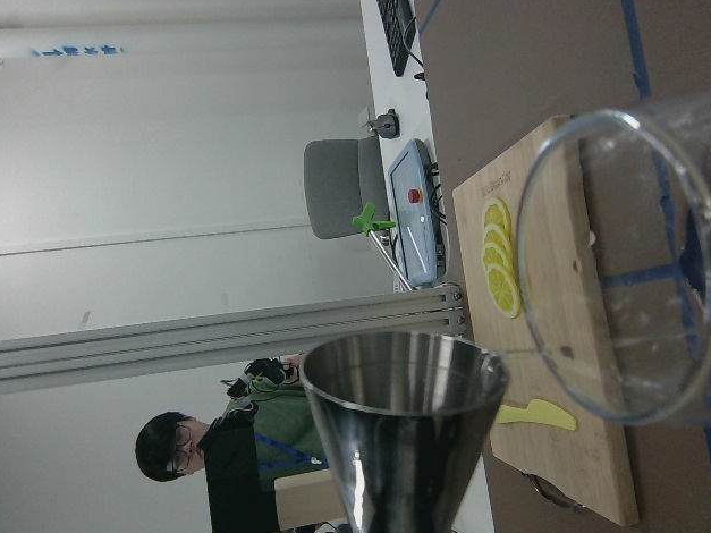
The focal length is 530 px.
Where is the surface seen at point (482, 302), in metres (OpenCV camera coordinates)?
(0.147, 0.041, 0.608)

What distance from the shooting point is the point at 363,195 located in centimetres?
232.3

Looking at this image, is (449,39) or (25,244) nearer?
(449,39)

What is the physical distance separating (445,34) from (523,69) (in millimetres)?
208

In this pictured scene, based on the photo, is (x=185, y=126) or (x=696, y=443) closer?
(x=696, y=443)

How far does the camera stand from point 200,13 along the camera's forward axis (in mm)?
2349

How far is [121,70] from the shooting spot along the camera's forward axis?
2618mm

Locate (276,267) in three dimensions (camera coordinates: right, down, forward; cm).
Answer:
(-39.1, 0.3, 260.3)

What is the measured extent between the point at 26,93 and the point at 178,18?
34.00 inches

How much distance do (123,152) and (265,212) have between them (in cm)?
74.2

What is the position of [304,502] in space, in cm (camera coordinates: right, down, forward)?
(-12.0, 55.4, 123.2)

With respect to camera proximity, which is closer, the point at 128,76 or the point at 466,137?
the point at 466,137

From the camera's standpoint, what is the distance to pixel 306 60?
275.8 centimetres

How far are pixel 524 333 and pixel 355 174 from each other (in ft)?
6.211

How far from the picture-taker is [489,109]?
0.569m

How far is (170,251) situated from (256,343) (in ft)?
6.685

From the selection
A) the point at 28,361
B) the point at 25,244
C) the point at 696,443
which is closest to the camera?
the point at 696,443

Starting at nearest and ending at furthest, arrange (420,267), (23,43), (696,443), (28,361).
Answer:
(696,443) → (28,361) → (420,267) → (23,43)

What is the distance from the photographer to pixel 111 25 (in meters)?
2.299

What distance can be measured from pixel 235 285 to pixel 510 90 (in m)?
2.184

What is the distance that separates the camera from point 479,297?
2.014ft

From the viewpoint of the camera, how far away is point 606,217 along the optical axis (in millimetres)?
402

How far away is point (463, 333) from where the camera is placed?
69.1 cm
